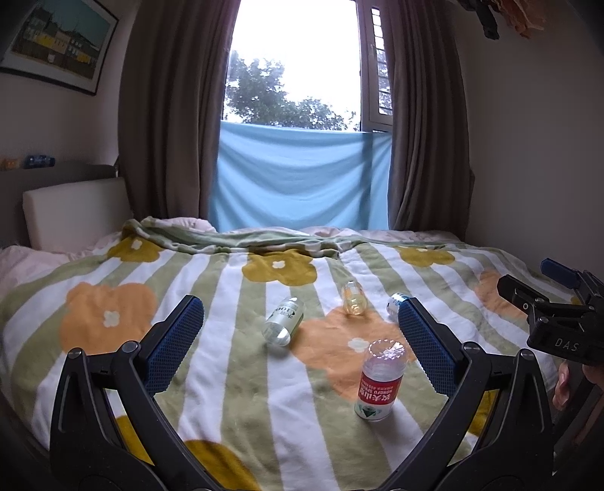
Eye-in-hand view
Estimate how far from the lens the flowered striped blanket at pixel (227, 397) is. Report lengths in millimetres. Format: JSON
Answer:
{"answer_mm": 280}
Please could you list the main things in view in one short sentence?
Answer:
There are a bed with a patterned cover, several bottles or containers, curtains, a window, a blue cloth, a framed picture and black grippers.
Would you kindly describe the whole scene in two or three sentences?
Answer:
A bed with a striped, flower-patterned cover stands in front of a window with dark curtains and a light blue cloth across its lower part. Several clear bottles or containers lie or stand on the bed. Black gripper jaws with blue textured pads reach in from the bottom, and another similar device is partly visible at the right.
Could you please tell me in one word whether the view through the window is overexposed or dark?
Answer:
Overexposed
